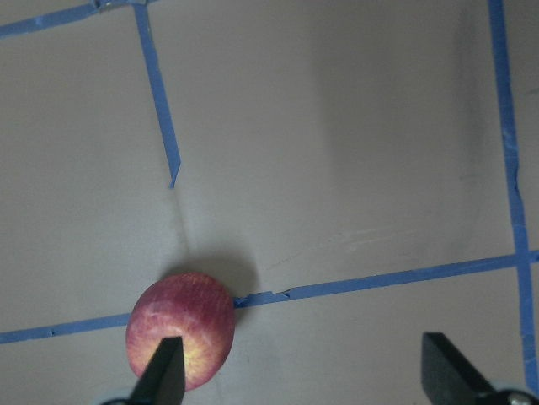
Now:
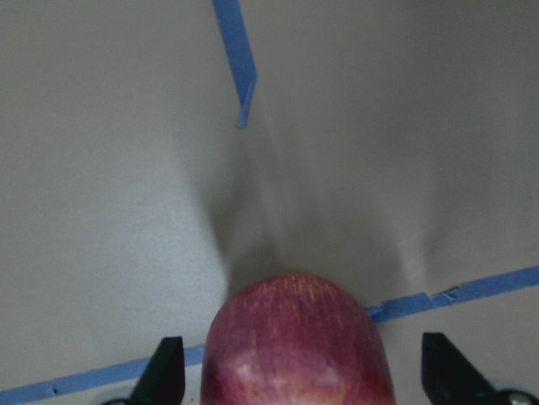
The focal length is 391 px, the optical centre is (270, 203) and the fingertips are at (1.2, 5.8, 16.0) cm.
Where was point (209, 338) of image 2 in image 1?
[138, 300]
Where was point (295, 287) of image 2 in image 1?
[187, 277]
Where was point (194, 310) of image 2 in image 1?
[138, 289]
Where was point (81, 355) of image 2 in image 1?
[70, 312]
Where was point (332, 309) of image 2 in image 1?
[201, 288]
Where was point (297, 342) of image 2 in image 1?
[173, 300]
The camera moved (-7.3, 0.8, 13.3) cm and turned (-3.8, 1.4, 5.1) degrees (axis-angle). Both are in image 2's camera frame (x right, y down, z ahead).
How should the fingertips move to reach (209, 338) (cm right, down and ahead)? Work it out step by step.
Same point in image 1: (138, 300)
Lens distortion: small
Without the rotation = (138, 300) rotated by (3.8, -1.4, -5.1) degrees = (137, 285)
Disparity in x = 137 - 209 = -72 px
Pixels from centre = 137 - 270 = -133 px
Depth = (focal length × move right - pixels from centre × move ahead) / disparity = (391 × (-7.3) - (-133) × 13.3) / (-72) = (-2854.3 - (-1768.9)) / (-72) = -1085.4 / (-72) = 15.1 cm
Right of the camera = (x - centre x) × depth / focal length = (209 - 270) × 15.1 / 391 = -2.4 cm
Down from the camera = (y - centre y) × depth / focal length = (338 - 203) × 15.1 / 391 = 5.2 cm
From the fingertips = (right, down, depth) - fingertips = (-2.4, 5.2, 15.1) - (1.2, 5.8, 16.0) = (-3.6, -0.6, -0.9) cm
Between the fingers? maybe
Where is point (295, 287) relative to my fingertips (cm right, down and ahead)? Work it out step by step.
Same point in image 1: (187, 277)
Lens distortion: small
Without the rotation = (187, 277) rotated by (3.8, -1.4, -5.1) degrees = (184, 258)
Disparity in x = 184 - 295 = -111 px
Pixels from centre = 184 - 270 = -86 px
Depth = (focal length × move right - pixels from centre × move ahead) / disparity = (391 × (-7.3) - (-86) × 13.3) / (-111) = (-2854.3 - (-1143.8)) / (-111) = -1710.5 / (-111) = 15.4 cm
Right of the camera = (x - centre x) × depth / focal length = (295 - 270) × 15.4 / 391 = 1.0 cm
Down from the camera = (y - centre y) × depth / focal length = (287 - 203) × 15.4 / 391 = 3.3 cm
From the fingertips = (right, down, depth) - fingertips = (1.0, 3.3, 15.4) - (1.2, 5.8, 16.0) = (-0.2, -2.5, -0.6) cm
Between the fingers? no
